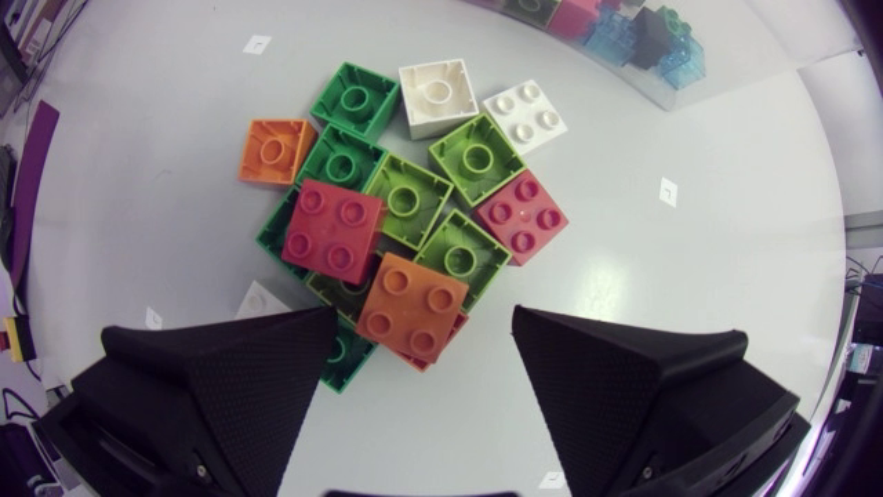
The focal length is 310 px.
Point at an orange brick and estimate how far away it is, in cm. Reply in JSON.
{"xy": [411, 307], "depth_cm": 10.5}
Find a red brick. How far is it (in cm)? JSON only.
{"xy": [331, 229], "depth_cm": 10.7}
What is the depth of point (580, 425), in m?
0.06
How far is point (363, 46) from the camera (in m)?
0.16
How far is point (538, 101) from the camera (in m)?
0.14
